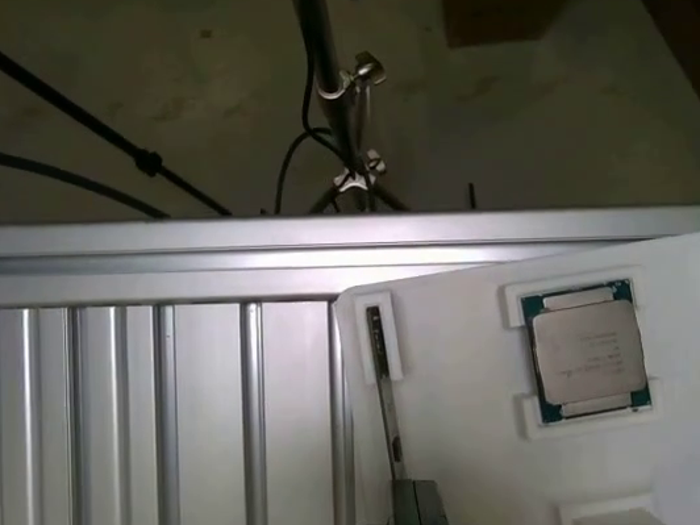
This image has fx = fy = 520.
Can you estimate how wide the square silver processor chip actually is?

4.2 cm

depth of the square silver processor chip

20.8 cm

